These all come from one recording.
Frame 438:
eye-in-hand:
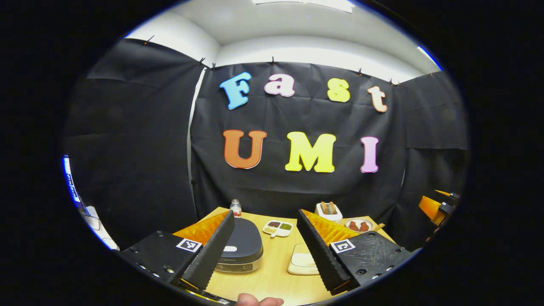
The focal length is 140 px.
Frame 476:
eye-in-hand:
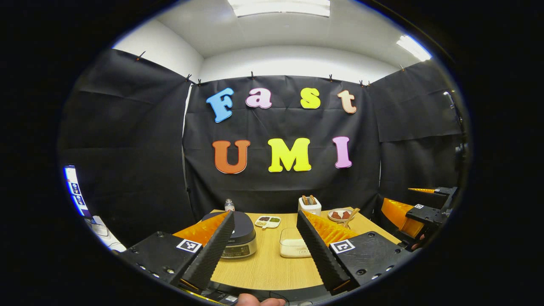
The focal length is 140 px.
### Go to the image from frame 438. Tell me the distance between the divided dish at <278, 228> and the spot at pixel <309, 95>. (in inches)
39.3

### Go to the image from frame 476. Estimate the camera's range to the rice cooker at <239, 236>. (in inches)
14.2

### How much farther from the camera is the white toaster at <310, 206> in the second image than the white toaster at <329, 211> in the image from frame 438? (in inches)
3.7

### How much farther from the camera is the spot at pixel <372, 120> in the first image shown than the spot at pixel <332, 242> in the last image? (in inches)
27.5

